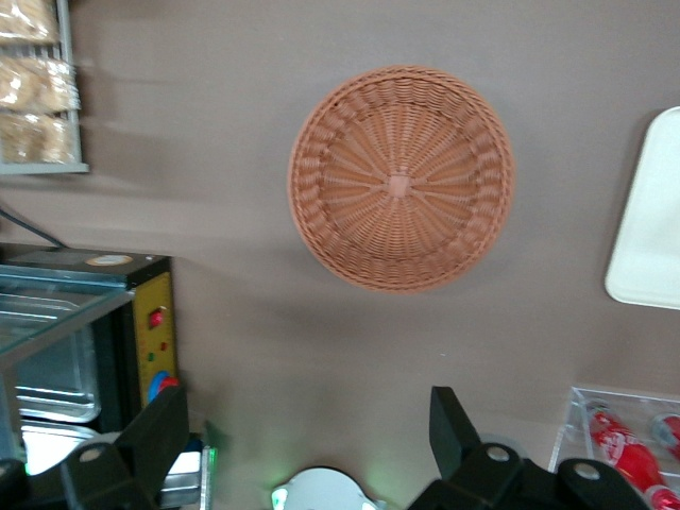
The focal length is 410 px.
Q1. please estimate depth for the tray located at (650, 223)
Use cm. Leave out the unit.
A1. 56.0

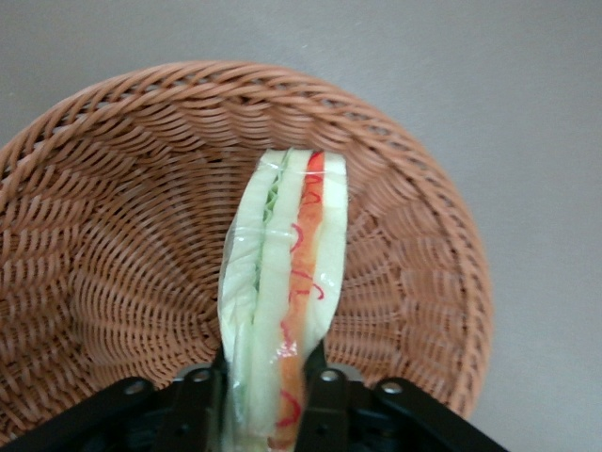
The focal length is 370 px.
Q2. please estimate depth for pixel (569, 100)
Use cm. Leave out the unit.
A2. 22.8

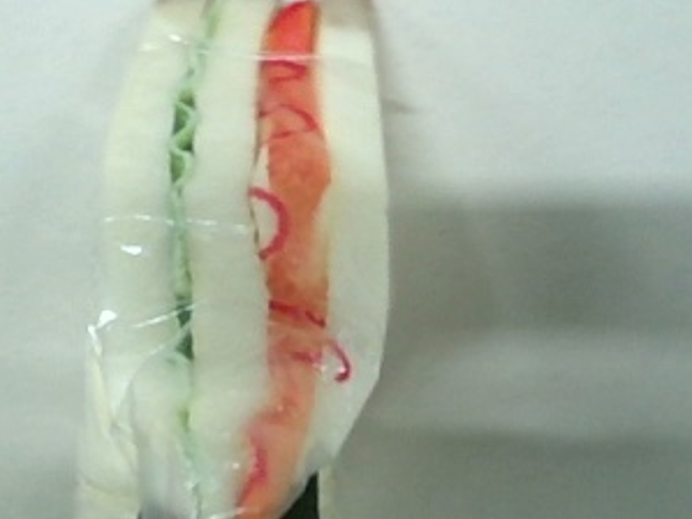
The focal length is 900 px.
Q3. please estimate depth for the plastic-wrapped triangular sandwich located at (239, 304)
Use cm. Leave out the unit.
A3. 14.3

